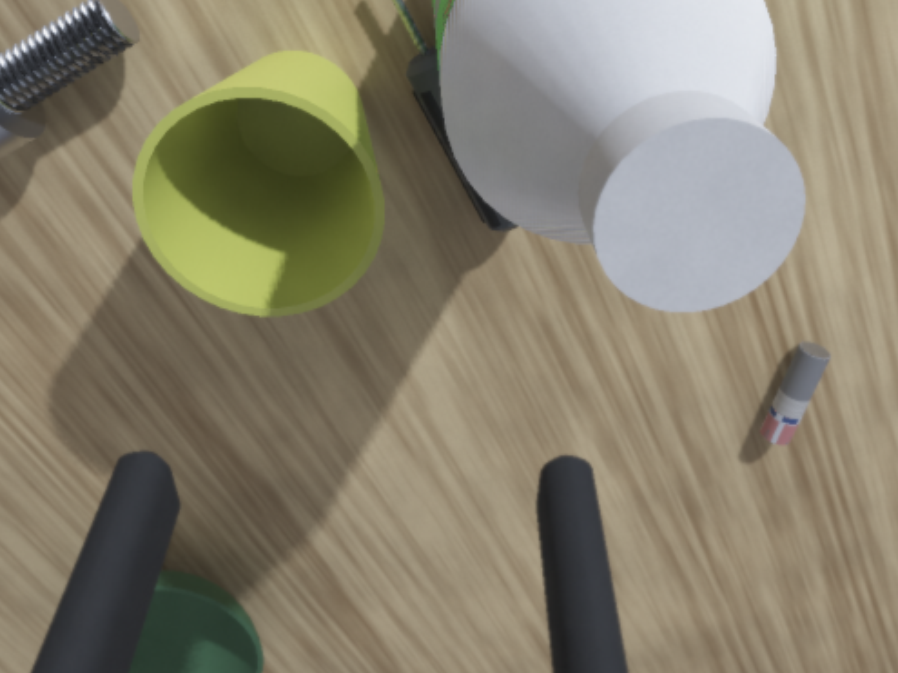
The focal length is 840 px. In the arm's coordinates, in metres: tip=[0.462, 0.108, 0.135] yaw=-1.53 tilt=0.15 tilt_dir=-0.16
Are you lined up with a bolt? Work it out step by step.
Bolt: at (22, 77)
Spot straight below the gripper: (397, 49)
Gap right in the picture ≈ -0.126 m
Gap up in the picture ≈ -0.005 m
Picture right, in the arm's axes = (cos(yaw), sin(yaw)) = (cos(-1.53), sin(-1.53)) = (0.041, -0.999)
Picture up, in the arm's axes = (-sin(yaw), cos(yaw)) = (0.999, 0.041)
Move = gap right · picture right + gap up · picture up = -0.126 · (0.041, -0.999) + (-0.005) · (0.999, 0.041) = (-0.010, 0.126) m
New position = tip + move = (0.462, 0.108) + (-0.010, 0.126) = (0.452, 0.234) m
Distance to move = √((-0.010)² + 0.126²) = 0.126 m
Lined up (within 0.02 m)? 0.126 ≥ 0.02, so no
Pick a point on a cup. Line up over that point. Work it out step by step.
Cup: at (263, 187)
Spot straight below the gripper: (397, 49)
Gap right in the picture ≈ -0.050 m
Gap up in the picture ≈ -0.048 m
Picture right, in the arm's axes = (cos(yaw), sin(yaw)) = (cos(-1.53), sin(-1.53)) = (0.041, -0.999)
Picture up, in the arm's axes = (-sin(yaw), cos(yaw)) = (0.999, 0.041)
Move = gap right · picture right + gap up · picture up = -0.050 · (0.041, -0.999) + (-0.048) · (0.999, 0.041) = (-0.050, 0.048) m
New position = tip + move = (0.462, 0.108) + (-0.050, 0.048) = (0.412, 0.156) m
Distance to move = √((-0.050)² + 0.048²) = 0.069 m
Already lined up (within 0.02 m)? 0.069 ≥ 0.02, so no
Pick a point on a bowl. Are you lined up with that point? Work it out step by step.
Bowl: at (191, 653)
Spot straight below the gripper: (397, 49)
Gap right in the picture ≈ -0.114 m
Gap up in the picture ≈ -0.327 m
Picture right, in the arm's axes = (cos(yaw), sin(yaw)) = (cos(-1.53), sin(-1.53)) = (0.041, -0.999)
Picture up, in the arm's axes = (-sin(yaw), cos(yaw)) = (0.999, 0.041)
Move = gap right · picture right + gap up · picture up = -0.114 · (0.041, -0.999) + (-0.327) · (0.999, 0.041) = (-0.331, 0.100) m
New position = tip + move = (0.462, 0.108) + (-0.331, 0.100) = (0.131, 0.208) m
Distance to move = √((-0.331)² + 0.100²) = 0.346 m
Lined up (within 0.02 m)? 0.346 ≥ 0.02, so no
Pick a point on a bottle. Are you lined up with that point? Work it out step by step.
Bottle: at (595, 48)
Spot straight below the gripper: (397, 49)
Gap right in the picture ≈ 0.037 m
Gap up in the picture ≈ 0.043 m
Picture right, in the arm's axes = (cos(yaw), sin(yaw)) = (cos(-1.53), sin(-1.53)) = (0.041, -0.999)
Picture up, in the arm's axes = (-sin(yaw), cos(yaw)) = (0.999, 0.041)
Move = gap right · picture right + gap up · picture up = 0.037 · (0.041, -0.999) + 0.043 · (0.999, 0.041) = (0.044, -0.035) m
New position = tip + move = (0.462, 0.108) + (0.044, -0.035) = (0.506, 0.073) m
Distance to move = √(0.044² + (-0.035)²) = 0.056 m
Lined up (within 0.02 m)? 0.056 ≥ 0.02, so no
